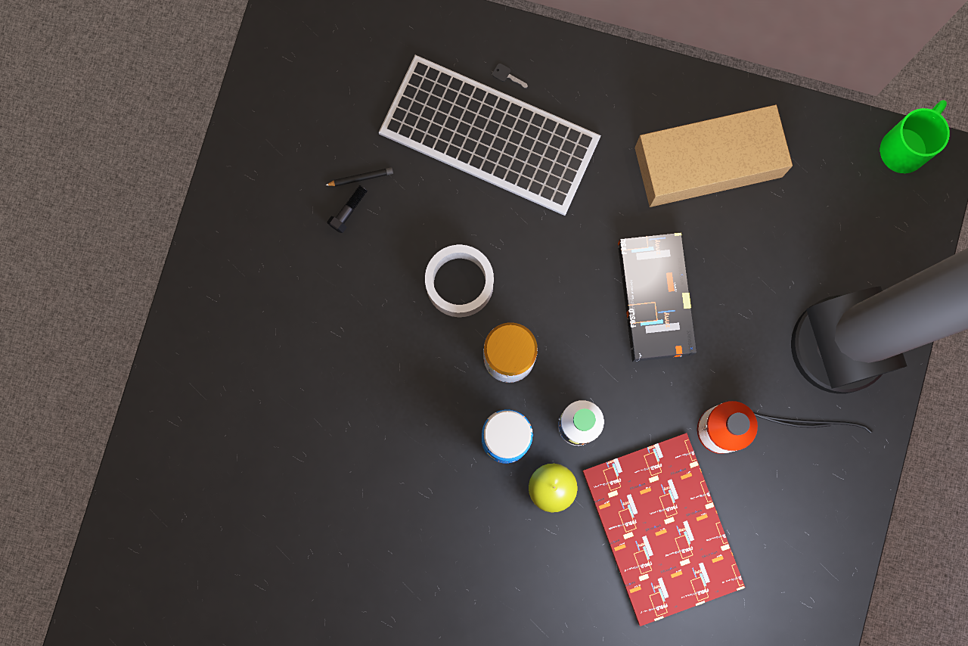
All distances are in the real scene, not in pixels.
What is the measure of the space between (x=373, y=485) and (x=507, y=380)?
24.4cm

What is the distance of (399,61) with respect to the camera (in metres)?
2.11

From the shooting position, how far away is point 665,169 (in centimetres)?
201.1

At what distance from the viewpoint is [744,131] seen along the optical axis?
201.9 centimetres

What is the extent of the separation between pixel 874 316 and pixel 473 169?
630 mm

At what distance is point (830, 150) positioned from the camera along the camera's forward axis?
2.09 meters

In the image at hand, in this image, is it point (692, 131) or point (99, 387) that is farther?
point (99, 387)

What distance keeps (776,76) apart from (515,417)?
1.45 metres

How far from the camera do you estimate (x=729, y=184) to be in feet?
6.70

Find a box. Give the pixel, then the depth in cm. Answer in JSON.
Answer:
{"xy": [656, 296], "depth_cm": 202.3}

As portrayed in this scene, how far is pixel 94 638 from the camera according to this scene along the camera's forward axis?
199.3 cm

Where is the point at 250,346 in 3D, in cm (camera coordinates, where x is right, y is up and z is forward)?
(-33.9, -3.4, 204.9)

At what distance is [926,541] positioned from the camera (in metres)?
2.92

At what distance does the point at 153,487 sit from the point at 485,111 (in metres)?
0.73

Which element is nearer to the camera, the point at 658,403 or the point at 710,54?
the point at 658,403

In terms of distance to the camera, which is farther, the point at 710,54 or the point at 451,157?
the point at 710,54

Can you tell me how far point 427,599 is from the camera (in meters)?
2.00

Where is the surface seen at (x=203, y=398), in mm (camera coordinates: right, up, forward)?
(-405, -109, 2038)
